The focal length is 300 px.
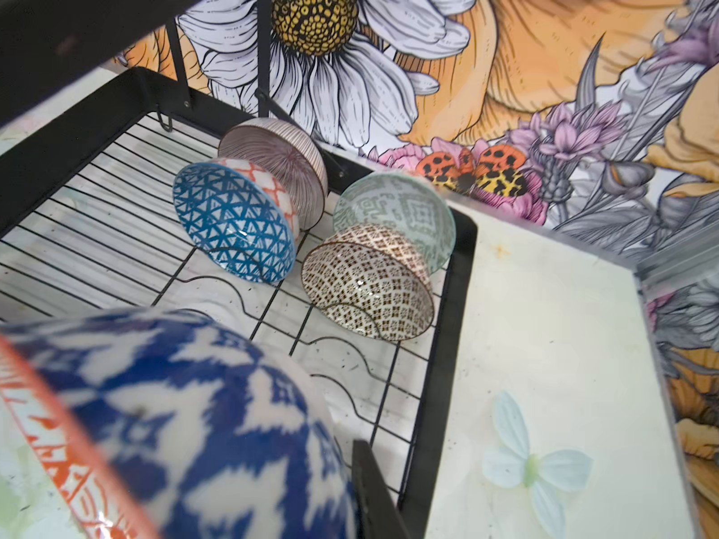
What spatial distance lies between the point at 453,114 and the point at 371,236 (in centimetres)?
25.8

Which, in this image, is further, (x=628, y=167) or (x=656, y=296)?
(x=656, y=296)

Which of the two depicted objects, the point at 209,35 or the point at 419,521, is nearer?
the point at 419,521

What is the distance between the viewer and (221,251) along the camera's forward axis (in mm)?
294

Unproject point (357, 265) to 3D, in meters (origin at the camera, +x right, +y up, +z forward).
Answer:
(-0.004, 0.002, 0.303)

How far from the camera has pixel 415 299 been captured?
0.28m

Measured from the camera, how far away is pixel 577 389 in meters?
0.35

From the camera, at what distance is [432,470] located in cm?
20.5

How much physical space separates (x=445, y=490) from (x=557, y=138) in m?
0.39

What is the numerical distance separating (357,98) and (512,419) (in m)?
0.39

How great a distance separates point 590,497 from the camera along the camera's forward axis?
0.970 ft

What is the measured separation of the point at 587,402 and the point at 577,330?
0.08 metres

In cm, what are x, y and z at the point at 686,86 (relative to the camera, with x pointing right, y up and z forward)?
(31.2, 16.5, 33.5)

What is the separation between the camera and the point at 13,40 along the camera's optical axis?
0.06 metres

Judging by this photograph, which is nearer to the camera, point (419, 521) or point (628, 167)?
point (419, 521)

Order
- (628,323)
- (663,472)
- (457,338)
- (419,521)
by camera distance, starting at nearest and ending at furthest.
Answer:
(419,521)
(457,338)
(663,472)
(628,323)

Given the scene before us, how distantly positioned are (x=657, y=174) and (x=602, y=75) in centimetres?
15.0

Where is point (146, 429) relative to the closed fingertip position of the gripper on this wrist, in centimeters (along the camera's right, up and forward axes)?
(-2.0, 3.4, -5.2)

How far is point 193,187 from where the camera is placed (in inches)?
10.05

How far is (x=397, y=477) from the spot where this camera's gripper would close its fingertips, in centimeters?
19.1

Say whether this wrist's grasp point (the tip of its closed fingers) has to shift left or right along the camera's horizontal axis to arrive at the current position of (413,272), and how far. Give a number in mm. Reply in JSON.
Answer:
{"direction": "right", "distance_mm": 46}

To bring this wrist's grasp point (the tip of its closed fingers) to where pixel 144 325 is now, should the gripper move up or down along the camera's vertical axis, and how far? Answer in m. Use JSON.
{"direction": "up", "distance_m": 0.045}

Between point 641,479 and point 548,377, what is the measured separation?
0.12 metres

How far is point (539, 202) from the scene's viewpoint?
469mm

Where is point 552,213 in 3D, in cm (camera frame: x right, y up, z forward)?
(27.9, 7.6, 47.7)

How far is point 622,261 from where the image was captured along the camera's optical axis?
1.612 ft

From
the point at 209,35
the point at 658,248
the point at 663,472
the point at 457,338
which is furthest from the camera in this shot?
the point at 658,248
